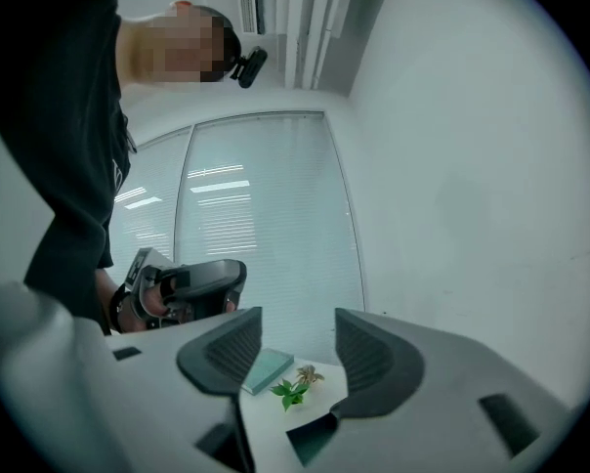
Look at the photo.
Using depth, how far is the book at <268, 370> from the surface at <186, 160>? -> 140 cm
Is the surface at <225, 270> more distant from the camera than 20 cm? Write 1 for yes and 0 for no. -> 0
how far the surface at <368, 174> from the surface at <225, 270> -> 104 cm
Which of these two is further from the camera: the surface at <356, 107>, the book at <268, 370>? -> The surface at <356, 107>
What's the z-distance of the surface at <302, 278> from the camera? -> 77 cm
